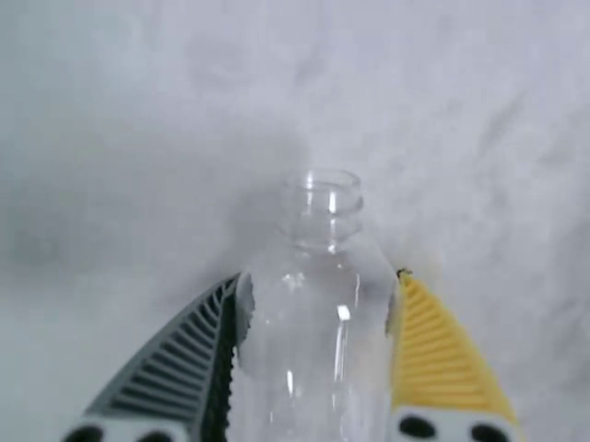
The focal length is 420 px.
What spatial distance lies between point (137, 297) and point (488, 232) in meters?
0.109

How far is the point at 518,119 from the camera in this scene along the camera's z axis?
110 mm

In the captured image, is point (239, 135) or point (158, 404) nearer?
point (158, 404)

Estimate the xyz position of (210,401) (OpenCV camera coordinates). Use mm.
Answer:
(-17, 36, 83)

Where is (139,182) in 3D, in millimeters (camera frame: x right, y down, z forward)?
(-45, -12, 119)

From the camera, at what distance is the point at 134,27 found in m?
0.104

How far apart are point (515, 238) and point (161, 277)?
0.352ft

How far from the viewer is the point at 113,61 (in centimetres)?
10.7

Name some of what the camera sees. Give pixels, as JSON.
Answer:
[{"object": "clear bottle", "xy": [323, 239]}]

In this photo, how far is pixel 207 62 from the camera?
0.107 metres

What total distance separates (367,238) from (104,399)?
0.076 metres

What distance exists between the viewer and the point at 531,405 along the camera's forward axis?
0.144 m

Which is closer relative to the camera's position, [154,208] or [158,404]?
[158,404]

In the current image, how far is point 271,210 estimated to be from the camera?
120 mm

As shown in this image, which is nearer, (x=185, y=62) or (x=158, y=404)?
(x=158, y=404)

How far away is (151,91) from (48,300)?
0.250 feet

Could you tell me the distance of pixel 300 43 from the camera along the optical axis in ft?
0.343

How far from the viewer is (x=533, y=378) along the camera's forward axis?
0.140 metres
